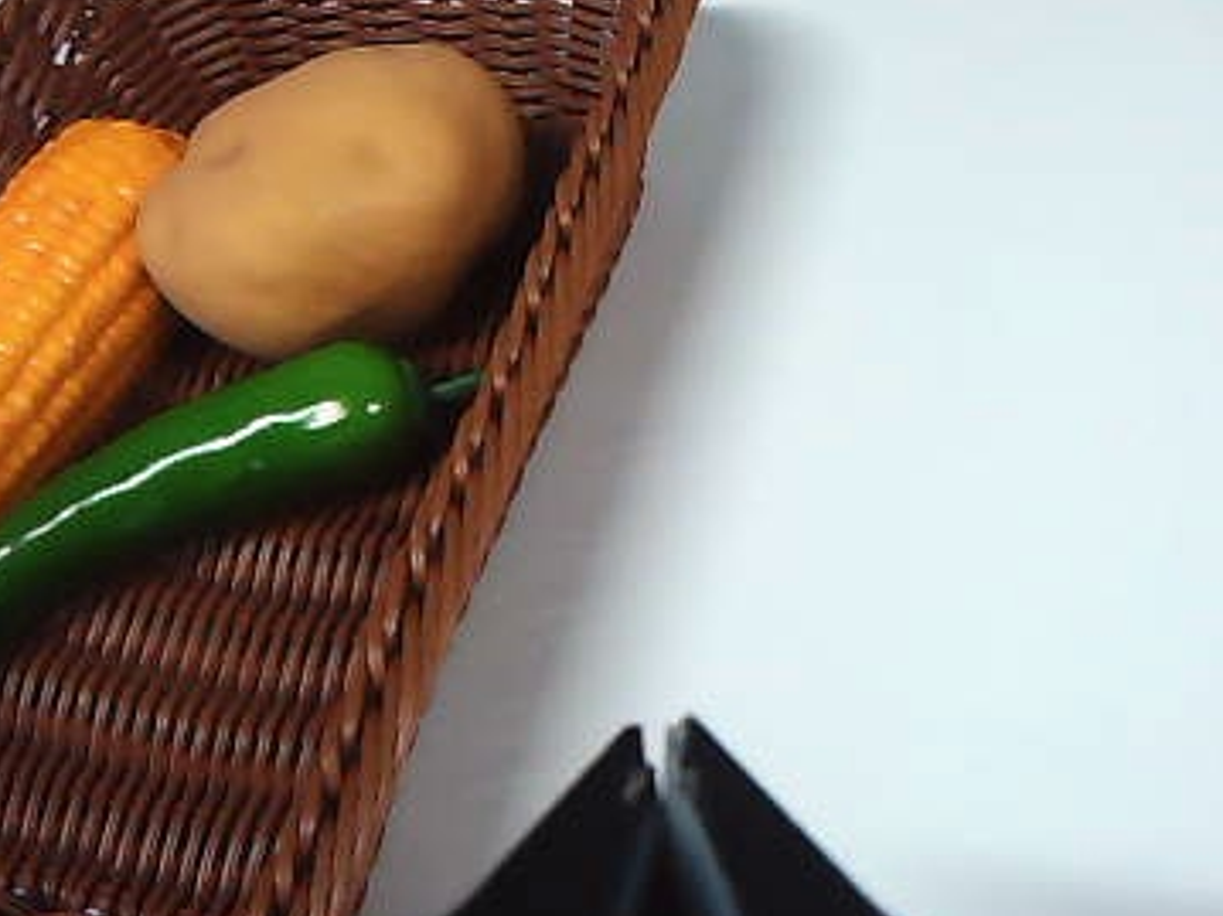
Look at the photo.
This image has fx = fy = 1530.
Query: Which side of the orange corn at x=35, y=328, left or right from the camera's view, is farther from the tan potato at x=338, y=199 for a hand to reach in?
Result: Left
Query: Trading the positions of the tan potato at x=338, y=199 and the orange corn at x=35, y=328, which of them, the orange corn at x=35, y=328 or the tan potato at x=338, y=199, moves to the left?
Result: The tan potato
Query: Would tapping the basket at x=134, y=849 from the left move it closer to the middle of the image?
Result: Yes
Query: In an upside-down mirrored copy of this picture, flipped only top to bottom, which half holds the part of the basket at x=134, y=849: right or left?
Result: Left
